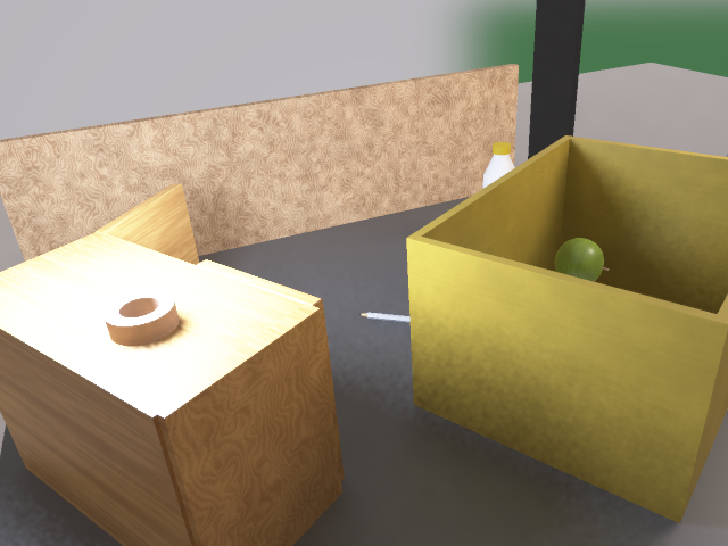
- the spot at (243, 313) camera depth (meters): 0.536
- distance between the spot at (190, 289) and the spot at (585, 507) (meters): 0.427
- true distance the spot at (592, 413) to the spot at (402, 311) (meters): 0.389
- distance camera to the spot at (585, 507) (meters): 0.597
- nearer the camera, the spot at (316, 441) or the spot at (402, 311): spot at (316, 441)
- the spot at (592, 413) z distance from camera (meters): 0.584
